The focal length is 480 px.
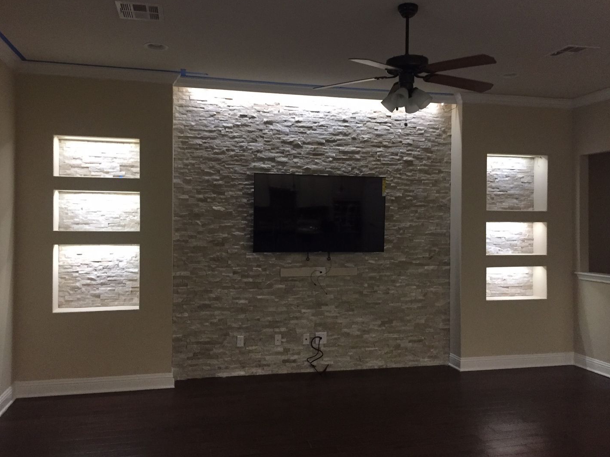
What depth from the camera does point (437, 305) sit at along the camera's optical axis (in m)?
5.26

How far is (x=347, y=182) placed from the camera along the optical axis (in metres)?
4.93

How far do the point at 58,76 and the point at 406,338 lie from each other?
4.26m

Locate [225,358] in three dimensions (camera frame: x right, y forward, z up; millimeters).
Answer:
(-799, 4780, -1297)

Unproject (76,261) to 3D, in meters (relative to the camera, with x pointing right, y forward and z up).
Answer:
(-2.15, 4.48, -0.31)

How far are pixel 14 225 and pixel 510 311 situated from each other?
4969 millimetres

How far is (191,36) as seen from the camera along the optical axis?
3505 mm

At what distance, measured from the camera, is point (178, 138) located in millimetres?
4686

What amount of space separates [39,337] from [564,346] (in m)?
5.39

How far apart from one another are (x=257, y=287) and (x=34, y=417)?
2168mm

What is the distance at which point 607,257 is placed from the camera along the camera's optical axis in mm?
5404

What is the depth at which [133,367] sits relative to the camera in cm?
440

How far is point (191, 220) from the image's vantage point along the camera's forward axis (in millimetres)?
4705

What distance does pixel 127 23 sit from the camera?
10.7ft

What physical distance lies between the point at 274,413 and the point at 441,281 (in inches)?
95.5

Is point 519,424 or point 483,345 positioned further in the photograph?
point 483,345

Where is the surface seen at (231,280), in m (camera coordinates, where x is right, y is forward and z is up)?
(-0.74, 4.79, -0.53)

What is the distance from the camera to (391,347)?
5152 millimetres

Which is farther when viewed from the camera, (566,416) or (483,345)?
(483,345)

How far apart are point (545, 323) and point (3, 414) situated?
5.31 m

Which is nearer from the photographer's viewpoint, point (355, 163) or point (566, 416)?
point (566, 416)
